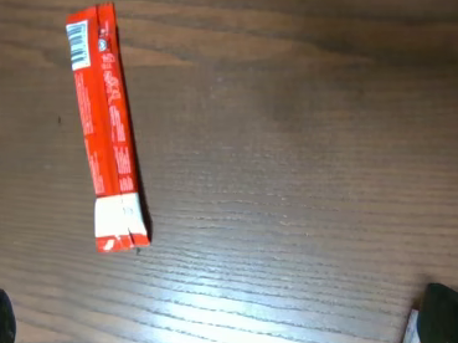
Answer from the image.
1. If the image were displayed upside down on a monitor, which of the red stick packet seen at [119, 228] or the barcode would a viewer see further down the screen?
The barcode.
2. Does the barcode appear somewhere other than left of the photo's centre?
No.
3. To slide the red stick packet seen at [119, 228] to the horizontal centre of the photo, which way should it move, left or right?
Right.
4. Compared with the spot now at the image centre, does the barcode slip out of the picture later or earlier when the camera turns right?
Earlier.
